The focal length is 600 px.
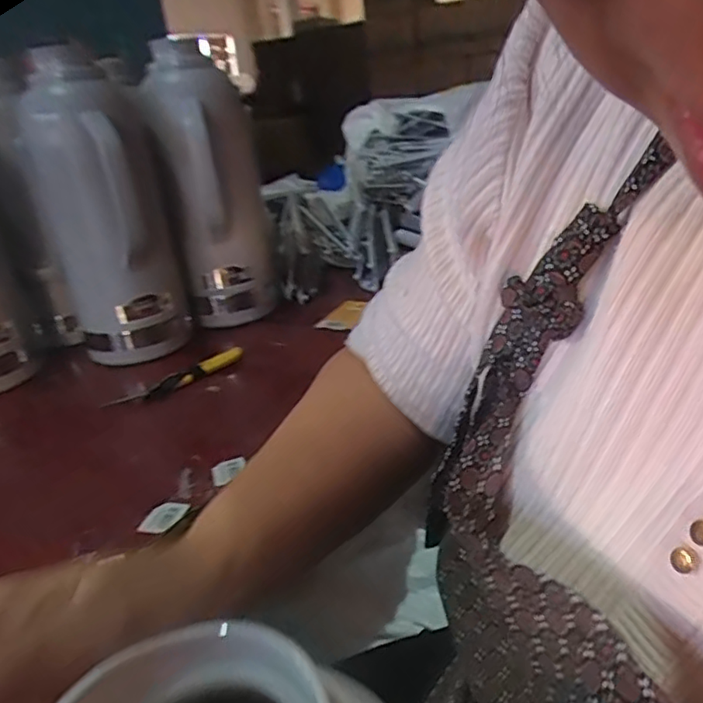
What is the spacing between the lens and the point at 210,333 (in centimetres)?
81.2

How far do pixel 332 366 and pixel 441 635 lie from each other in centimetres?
22.2

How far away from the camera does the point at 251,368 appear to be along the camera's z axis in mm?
688

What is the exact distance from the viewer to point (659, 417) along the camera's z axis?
197mm

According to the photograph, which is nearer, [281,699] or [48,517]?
[281,699]

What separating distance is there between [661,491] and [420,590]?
21.55 inches

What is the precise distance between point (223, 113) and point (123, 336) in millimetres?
303

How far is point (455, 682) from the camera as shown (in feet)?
1.211

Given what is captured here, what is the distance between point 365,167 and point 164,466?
732 millimetres

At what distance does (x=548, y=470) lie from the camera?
0.236m

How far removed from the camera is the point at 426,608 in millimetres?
676

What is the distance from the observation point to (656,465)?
200mm

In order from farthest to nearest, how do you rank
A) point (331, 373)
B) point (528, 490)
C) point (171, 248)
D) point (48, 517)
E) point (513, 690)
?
point (171, 248) → point (48, 517) → point (331, 373) → point (528, 490) → point (513, 690)

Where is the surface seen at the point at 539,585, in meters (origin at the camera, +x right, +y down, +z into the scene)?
(0.062, 0.077, 0.197)

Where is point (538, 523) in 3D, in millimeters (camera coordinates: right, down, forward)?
(76, 70, 243)

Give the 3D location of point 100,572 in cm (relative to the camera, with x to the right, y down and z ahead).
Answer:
(-8.9, 7.8, 21.3)

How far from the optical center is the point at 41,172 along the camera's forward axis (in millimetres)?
703

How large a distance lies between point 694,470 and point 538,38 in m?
0.170

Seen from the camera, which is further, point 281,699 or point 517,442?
point 517,442

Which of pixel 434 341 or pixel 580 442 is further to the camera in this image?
pixel 434 341

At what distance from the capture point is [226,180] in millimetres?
757

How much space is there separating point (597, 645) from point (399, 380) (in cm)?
20.6

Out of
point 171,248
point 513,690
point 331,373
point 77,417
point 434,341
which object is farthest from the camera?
point 171,248
